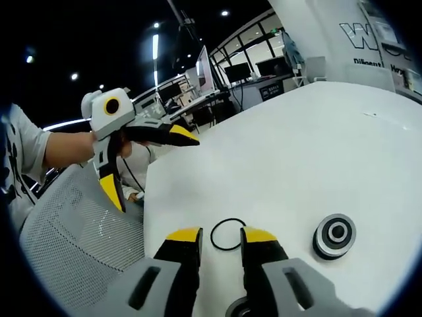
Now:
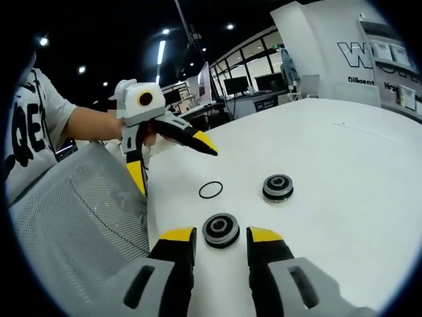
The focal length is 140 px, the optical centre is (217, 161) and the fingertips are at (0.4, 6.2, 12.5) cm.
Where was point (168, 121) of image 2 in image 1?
[140, 124]
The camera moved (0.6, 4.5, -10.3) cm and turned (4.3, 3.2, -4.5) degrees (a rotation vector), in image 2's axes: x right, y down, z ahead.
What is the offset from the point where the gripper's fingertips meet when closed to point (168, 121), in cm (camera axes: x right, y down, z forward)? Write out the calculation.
In image 1: (140, 124)
Lens distortion: noticeable, but triangulation still works here
With the camera's turn undone = (140, 124) rotated by (-4.3, -3.2, 4.5) degrees = (134, 128)
Parallax in x = 134 - 168 = -34 px
Pixels from centre = 134 - 217 = -83 px
Depth = (focal length * move right - pixels from centre * move ahead) / parallax = (140 * 0.6 - (-83) * (-10.3)) / (-34) = (84 - 854.9) / (-34) = -770.9 / (-34) = 22.7 cm
Right of the camera: about -8.5 cm
Down from the camera: about -7.1 cm
Offset = (right, down, depth) - fingertips = (-8.5, -7.1, 22.7) - (0.4, 6.2, 12.5) = (-8.9, -13.3, 10.2) cm
Would closing now pinch that exact spot? no
